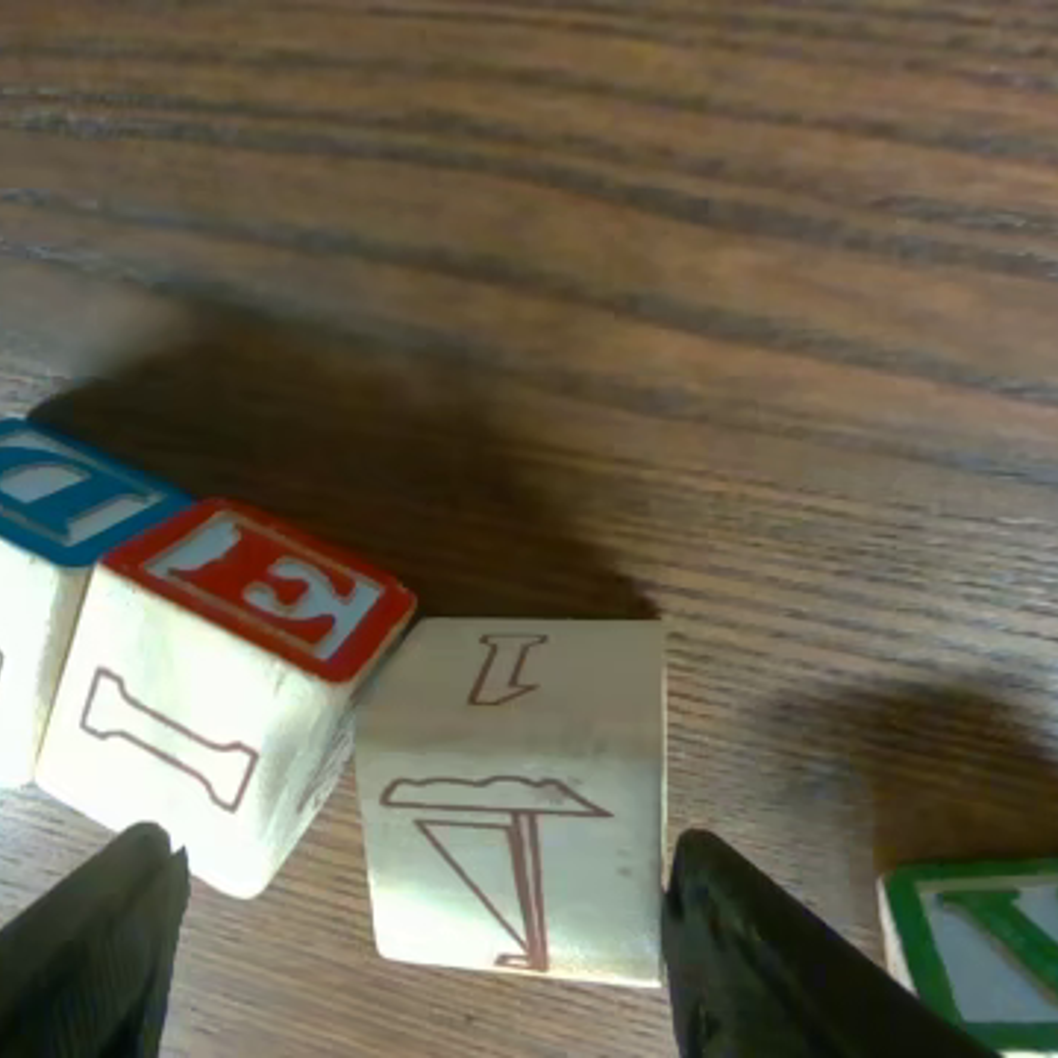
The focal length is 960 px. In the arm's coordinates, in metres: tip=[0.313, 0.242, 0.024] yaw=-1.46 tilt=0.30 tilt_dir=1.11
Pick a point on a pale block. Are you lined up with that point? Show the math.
Pale block: pixel (512, 792)
Where the gripper would land: (426, 852)
Error right in the picture ≈ 0.008 m
Error up in the picture ≈ 0.007 m
Picture right, in the arm's axes = (cos(yaw), sin(yaw)) = (cos(-1.46), sin(-1.46)) = (0.111, -0.994)
Picture up, in the arm's axes = (-sin(yaw), cos(yaw)) = (0.994, 0.111)
Move = error right × picture right + error up × picture up = 0.008 × (0.111, -0.994) + 0.007 × (0.994, 0.111) = (0.008, -0.007) m
Goal = tip + move = (0.313, 0.242) + (0.008, -0.007) = (0.321, 0.235) m
Length of the move = √(0.008² + (-0.007)²) = 0.011 m
Lined up (within 0.02 m)? 0.011 < 0.02, so yes
